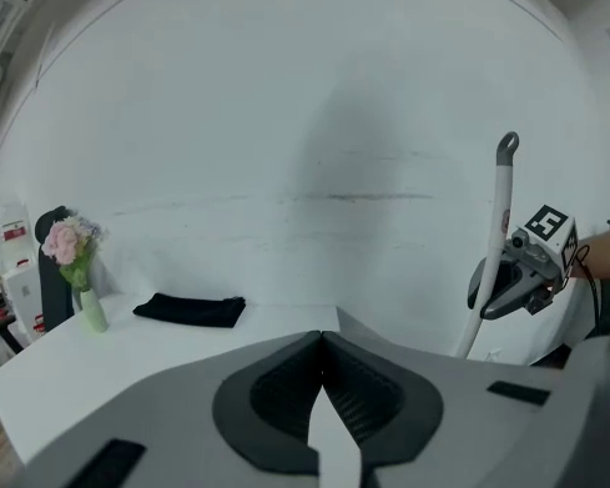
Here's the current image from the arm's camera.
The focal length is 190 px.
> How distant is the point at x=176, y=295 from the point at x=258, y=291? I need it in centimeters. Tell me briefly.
About 30.8 centimetres, straight-line.
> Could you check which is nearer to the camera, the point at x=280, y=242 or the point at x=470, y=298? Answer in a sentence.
The point at x=470, y=298 is closest.
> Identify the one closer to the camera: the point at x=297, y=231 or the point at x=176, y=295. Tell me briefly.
Going with the point at x=297, y=231.
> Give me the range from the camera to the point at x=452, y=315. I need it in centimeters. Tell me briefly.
Maybe 53.1 centimetres.
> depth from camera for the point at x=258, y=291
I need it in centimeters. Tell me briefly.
About 54.9 centimetres from the camera.
